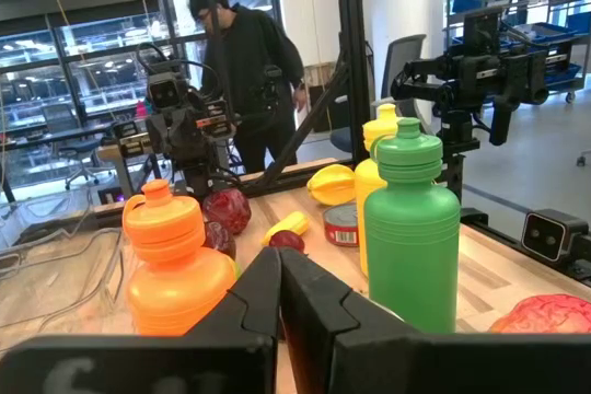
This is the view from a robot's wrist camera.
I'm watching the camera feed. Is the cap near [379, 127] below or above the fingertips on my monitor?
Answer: above
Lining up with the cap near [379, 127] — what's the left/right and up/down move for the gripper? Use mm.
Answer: right by 119, then up by 4
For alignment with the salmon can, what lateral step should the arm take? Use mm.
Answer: right by 124
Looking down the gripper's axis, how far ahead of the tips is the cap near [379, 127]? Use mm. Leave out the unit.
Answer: 259
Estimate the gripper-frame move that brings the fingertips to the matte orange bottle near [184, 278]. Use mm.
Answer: left by 50, then down by 66, then forward by 94
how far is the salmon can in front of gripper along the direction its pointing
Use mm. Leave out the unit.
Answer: 394
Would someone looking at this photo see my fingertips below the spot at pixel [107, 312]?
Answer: no
